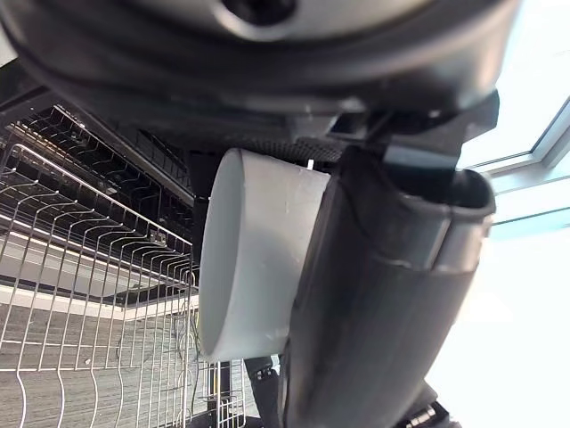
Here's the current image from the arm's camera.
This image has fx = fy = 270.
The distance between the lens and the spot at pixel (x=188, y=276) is 25 in.
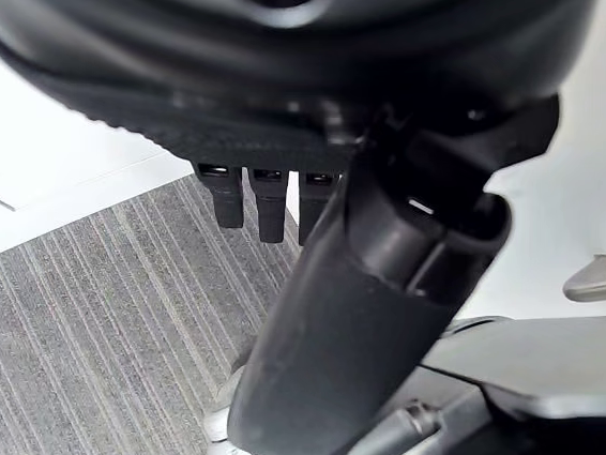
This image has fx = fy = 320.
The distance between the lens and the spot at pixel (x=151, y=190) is 25 in.
